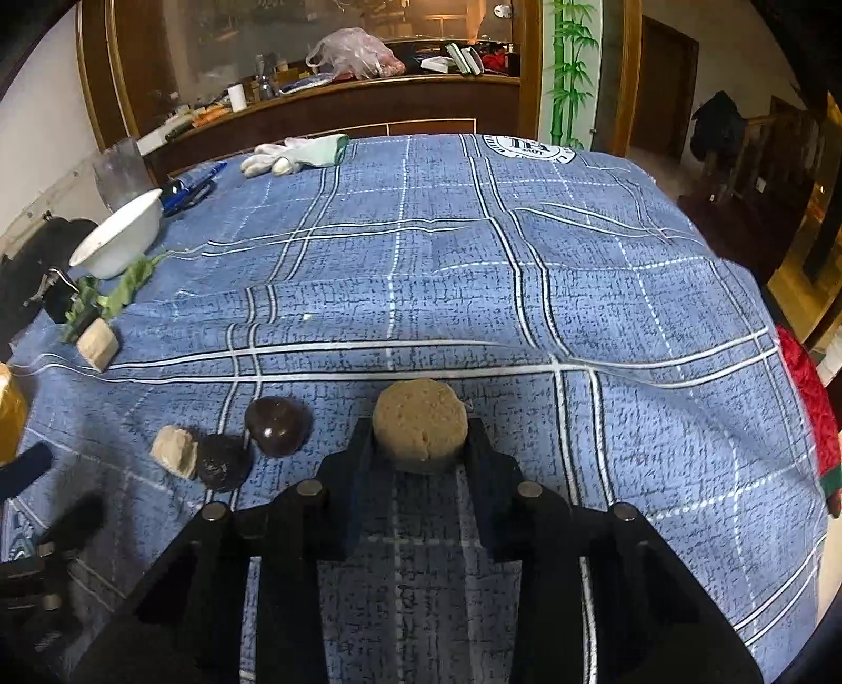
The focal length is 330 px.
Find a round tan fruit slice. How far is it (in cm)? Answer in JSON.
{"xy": [420, 424], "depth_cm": 10.3}
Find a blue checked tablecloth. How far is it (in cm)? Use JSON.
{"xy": [421, 274], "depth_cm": 18.5}
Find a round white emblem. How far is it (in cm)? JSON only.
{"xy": [529, 149], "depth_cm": 33.7}
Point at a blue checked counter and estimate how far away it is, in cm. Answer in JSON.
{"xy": [527, 295], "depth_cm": 16.8}
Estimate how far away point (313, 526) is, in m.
0.066
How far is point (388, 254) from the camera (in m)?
0.207
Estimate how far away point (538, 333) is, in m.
0.154
